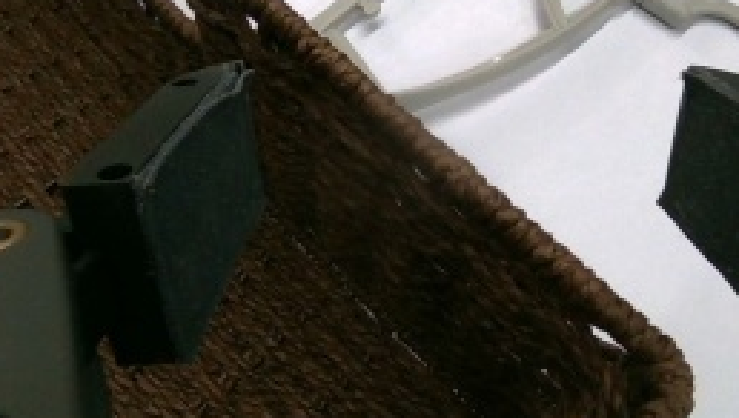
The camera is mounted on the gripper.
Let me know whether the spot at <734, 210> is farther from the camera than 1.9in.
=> Yep
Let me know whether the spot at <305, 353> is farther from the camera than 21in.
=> Nope
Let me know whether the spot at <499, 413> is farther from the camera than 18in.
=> Nope
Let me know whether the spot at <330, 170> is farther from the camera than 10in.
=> Nope
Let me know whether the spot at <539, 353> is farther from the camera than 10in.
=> Nope
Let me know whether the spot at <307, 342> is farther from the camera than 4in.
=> Yep
